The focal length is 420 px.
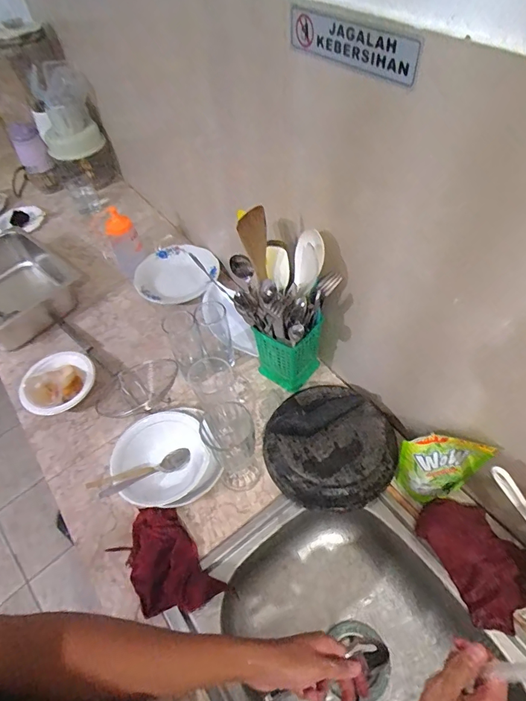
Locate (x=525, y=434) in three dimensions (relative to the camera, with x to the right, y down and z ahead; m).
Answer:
(0.338, 0.108, 0.541)

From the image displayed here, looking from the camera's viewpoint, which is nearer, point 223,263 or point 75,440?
point 75,440

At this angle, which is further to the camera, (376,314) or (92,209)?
(92,209)

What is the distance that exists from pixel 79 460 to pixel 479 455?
702 mm

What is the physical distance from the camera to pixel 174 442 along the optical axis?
0.767 metres

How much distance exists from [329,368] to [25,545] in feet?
4.499

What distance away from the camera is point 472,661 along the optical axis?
43.2 cm

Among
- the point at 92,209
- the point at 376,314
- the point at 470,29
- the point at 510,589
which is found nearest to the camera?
the point at 470,29

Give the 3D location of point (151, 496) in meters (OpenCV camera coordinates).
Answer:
(-0.184, 0.240, 0.688)

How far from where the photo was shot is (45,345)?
3.255ft

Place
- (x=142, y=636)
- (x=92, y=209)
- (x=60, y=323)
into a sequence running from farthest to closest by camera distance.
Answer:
(x=92, y=209) → (x=60, y=323) → (x=142, y=636)

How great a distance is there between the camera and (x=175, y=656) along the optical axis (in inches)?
17.37

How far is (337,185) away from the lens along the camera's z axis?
2.181 ft

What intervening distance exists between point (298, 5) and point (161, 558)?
2.539 feet

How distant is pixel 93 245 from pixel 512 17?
112.1 centimetres

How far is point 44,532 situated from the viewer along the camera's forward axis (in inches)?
60.91

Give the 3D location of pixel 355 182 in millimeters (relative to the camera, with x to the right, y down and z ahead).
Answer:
(142, -257, 641)

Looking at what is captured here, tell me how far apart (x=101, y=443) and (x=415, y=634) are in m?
0.647

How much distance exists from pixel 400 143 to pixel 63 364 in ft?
2.486

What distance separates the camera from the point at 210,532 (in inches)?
27.42

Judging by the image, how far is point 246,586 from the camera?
0.732 meters

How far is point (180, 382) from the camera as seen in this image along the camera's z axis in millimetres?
880

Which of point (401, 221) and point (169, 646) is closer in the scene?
point (169, 646)
